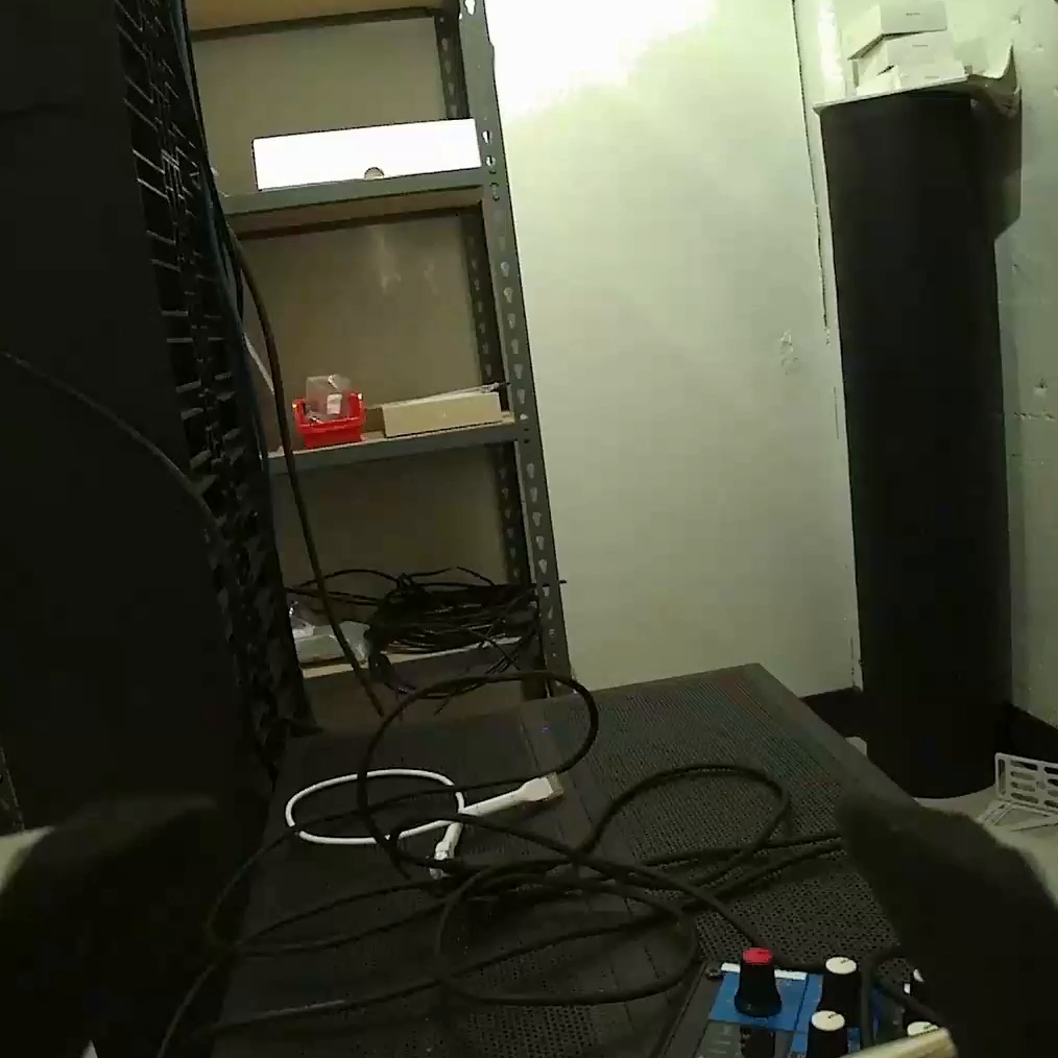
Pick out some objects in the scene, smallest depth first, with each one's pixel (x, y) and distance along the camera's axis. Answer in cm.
white cardboard box: [404, 149], 149.1 cm
gray metal shelf: [333, 205], 152.3 cm
red plastic container: [340, 421], 154.9 cm
white cardboard box: [478, 405], 157.4 cm
black cylindrical column: [921, 186], 161.1 cm

